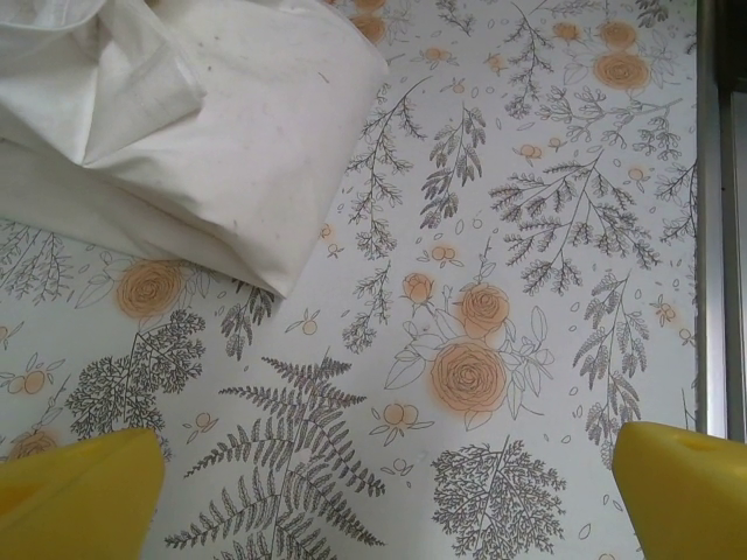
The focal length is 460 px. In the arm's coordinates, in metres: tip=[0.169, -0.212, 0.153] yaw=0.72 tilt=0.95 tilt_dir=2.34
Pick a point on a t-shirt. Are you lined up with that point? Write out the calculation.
T-shirt: at (187, 117)
Where the gripper would land if it went straight down: (405, 491)
Offset right in the picture ≈ -0.094 m
Offset up in the picture ≈ 0.155 m
Picture right, in the arm's axes = (cos(yaw), sin(yaw)) = (cos(0.72), sin(0.72)) = (0.752, 0.659)
Picture up, in the arm's axes = (-sin(yaw), cos(yaw)) = (-0.659, 0.752)
Move = offset right · picture right + offset up · picture up = -0.094 · (0.752, 0.659) + 0.155 · (-0.659, 0.752) = (-0.173, 0.055) m
Target = tip + move = (0.169, -0.212) + (-0.173, 0.055) = (-0.004, -0.157) m
Distance to move = √((-0.173)² + 0.055²) = 0.182 m
Lined up (within 0.02 m)? 0.182 ≥ 0.02, so no
